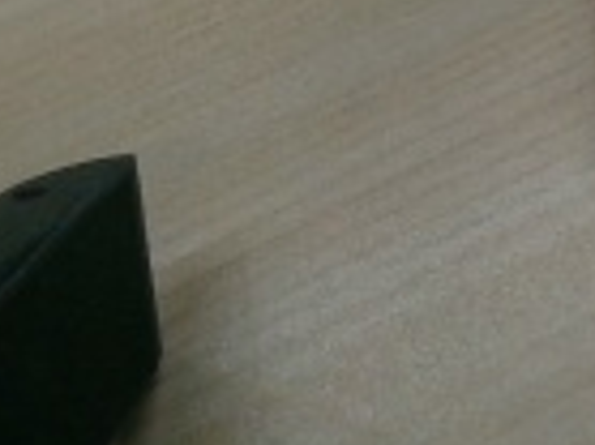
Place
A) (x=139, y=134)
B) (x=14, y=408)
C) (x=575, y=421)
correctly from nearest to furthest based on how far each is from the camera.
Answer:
(x=14, y=408)
(x=575, y=421)
(x=139, y=134)

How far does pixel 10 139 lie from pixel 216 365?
0.039 metres

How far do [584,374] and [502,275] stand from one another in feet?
0.046

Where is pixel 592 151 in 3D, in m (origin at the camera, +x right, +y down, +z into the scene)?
(0.035, -0.008, 0.106)

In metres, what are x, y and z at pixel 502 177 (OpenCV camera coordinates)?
(0.024, -0.005, 0.107)

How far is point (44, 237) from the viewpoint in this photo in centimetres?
7.7

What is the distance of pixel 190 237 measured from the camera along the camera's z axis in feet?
0.365

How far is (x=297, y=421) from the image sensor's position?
101 mm

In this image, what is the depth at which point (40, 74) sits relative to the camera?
0.123 meters

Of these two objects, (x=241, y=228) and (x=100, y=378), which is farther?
(x=241, y=228)

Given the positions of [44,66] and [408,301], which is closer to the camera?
[408,301]

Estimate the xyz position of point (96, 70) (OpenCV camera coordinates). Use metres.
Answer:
(-0.024, -0.019, 0.122)

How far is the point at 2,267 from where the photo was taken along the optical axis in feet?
0.242

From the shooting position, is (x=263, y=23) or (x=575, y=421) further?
(x=263, y=23)

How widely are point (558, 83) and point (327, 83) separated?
0.029 m

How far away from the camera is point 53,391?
7.8 centimetres

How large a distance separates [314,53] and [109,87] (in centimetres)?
2.5

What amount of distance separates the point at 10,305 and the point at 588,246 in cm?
6.0

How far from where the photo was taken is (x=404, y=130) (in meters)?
0.111

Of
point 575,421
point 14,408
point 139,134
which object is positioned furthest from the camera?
point 139,134

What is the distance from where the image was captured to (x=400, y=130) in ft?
0.366

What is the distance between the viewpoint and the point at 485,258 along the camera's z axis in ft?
0.339
